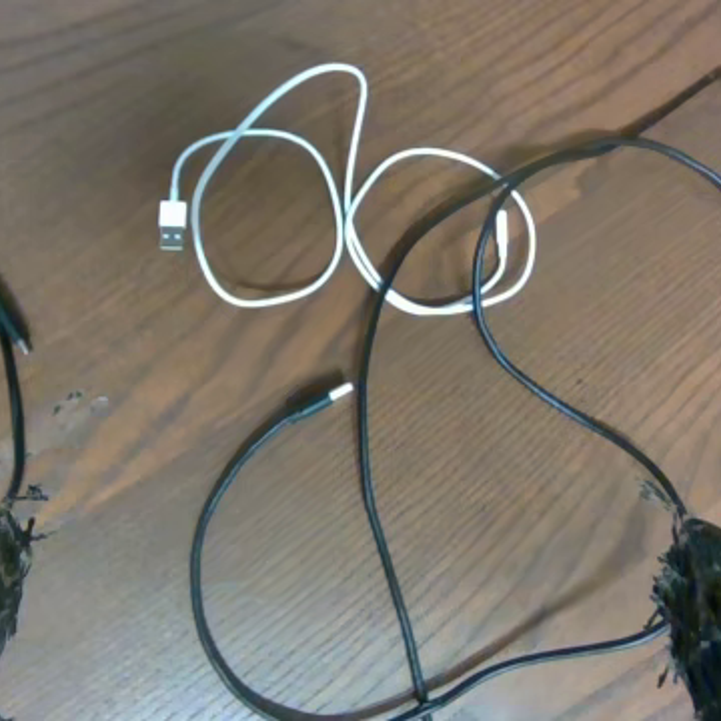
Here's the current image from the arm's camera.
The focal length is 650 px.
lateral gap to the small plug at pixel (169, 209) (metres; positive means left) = 0.085
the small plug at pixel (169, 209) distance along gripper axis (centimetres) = 27.2
